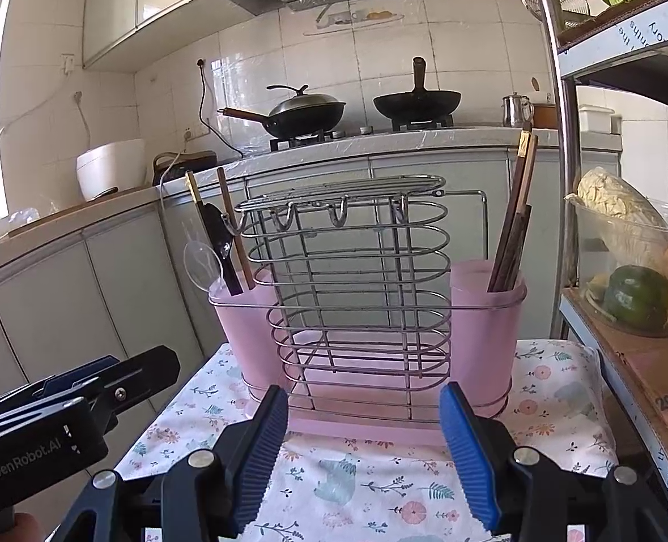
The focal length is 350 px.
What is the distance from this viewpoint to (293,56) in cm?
139.1

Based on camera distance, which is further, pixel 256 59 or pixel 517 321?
pixel 256 59

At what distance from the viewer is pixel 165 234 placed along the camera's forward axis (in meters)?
1.19

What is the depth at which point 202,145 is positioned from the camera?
5.313 feet

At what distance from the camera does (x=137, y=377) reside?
0.402ft

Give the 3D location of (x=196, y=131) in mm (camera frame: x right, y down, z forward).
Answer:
(-712, -726, 1602)

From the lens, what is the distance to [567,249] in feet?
1.55

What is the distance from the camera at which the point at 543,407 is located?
291 millimetres

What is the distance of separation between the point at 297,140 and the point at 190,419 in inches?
43.80

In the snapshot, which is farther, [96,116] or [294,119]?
[96,116]

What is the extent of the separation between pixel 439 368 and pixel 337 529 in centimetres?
19.3

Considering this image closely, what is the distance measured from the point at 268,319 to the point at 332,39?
4.911 ft

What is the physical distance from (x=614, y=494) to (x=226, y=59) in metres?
1.89

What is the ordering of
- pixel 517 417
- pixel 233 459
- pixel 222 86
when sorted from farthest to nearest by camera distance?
pixel 222 86 → pixel 517 417 → pixel 233 459

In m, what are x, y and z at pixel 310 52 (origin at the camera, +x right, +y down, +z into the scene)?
(-0.130, -1.001, 1.370)

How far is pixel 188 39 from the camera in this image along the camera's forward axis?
1.39 m

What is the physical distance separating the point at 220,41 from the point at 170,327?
1381 millimetres

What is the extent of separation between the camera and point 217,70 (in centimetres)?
147.8

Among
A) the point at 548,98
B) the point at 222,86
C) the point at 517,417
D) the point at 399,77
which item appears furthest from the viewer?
the point at 222,86

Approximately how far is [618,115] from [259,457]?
1.17 meters

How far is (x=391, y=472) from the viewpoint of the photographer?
0.891 ft

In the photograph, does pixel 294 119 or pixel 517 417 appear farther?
pixel 294 119

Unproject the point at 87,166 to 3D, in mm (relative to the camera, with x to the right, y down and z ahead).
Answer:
(-998, -442, 1104)
